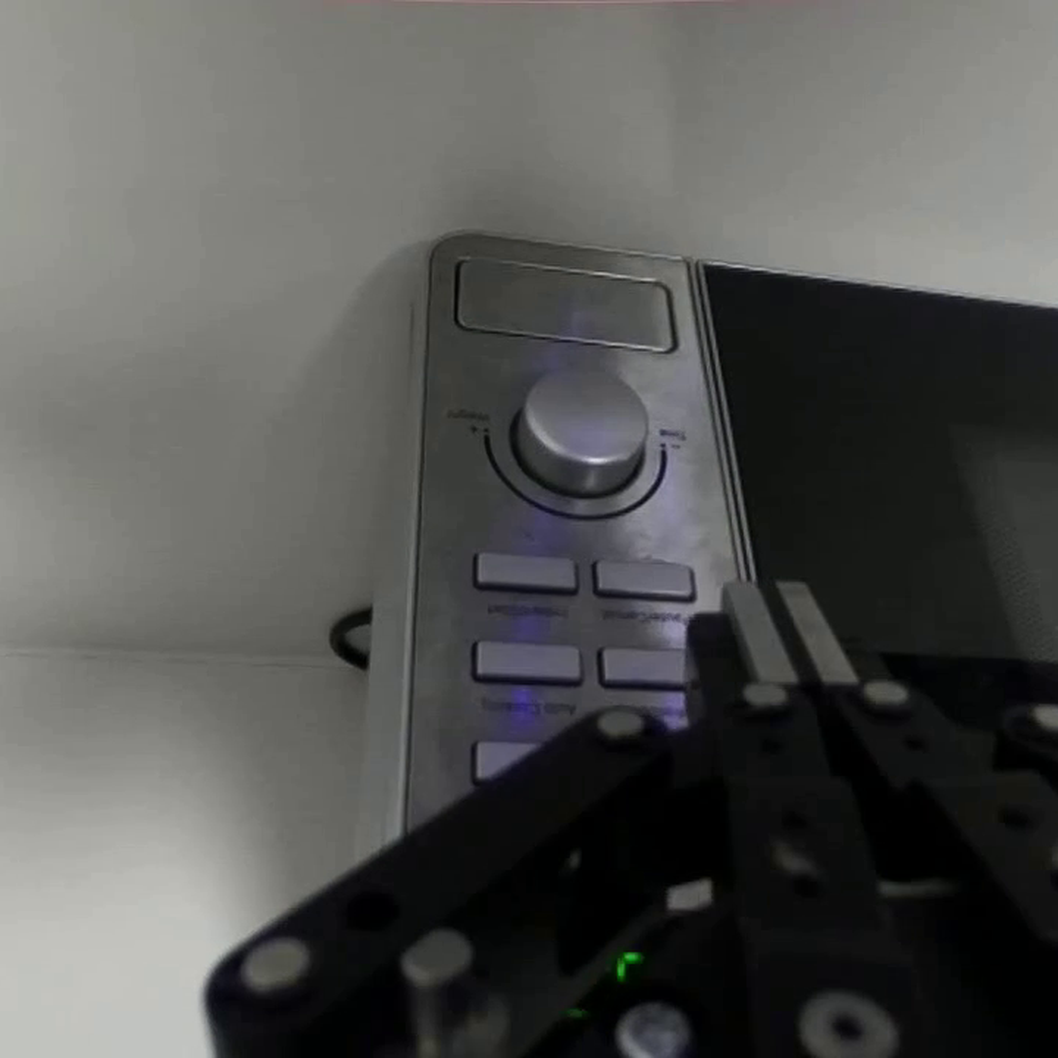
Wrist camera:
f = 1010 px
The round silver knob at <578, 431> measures 0.031m across.
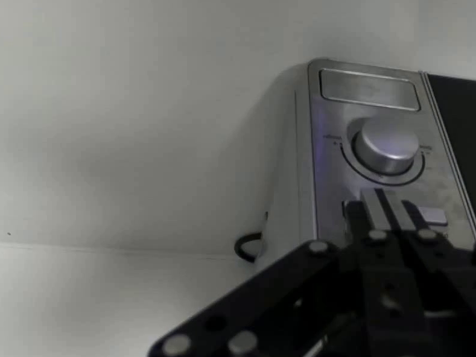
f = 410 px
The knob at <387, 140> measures 0.029m across.
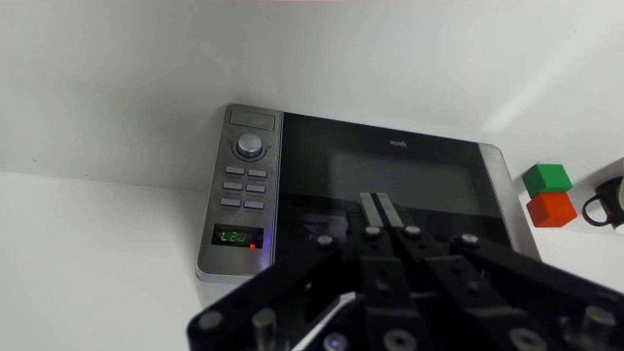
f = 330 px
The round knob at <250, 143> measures 0.031m across.
